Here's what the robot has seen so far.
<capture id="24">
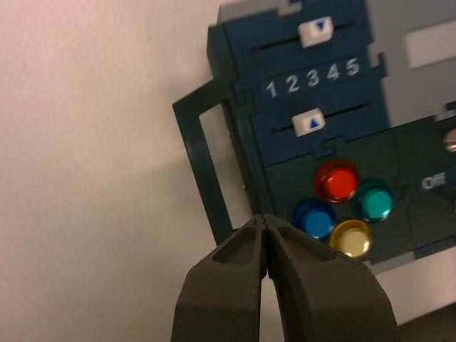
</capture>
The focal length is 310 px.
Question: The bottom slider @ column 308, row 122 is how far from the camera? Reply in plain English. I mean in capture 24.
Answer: Its depth is about 0.200 m.

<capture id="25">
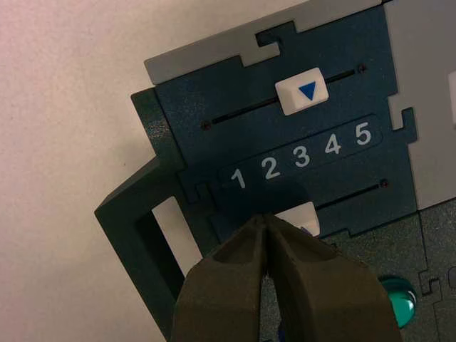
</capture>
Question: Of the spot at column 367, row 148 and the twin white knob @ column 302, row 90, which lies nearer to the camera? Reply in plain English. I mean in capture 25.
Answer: The twin white knob @ column 302, row 90 is in front.

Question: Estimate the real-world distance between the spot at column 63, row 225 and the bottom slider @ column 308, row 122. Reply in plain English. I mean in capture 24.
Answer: ~0.247 m

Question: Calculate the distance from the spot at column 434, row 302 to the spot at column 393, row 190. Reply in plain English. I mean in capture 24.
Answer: Best guess: 0.217 m.

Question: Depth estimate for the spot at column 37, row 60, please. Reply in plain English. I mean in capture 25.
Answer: Roughly 0.207 m.

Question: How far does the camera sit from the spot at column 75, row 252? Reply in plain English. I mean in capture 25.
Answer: 0.247 m from the camera.

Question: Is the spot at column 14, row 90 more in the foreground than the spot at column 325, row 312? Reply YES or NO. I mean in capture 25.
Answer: NO

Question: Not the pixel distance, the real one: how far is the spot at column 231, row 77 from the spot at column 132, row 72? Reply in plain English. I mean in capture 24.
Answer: They're about 0.123 m apart.

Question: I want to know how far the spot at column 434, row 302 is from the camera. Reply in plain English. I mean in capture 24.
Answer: Close to 0.345 m.

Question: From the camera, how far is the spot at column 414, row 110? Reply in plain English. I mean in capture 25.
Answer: The depth is 0.136 m.

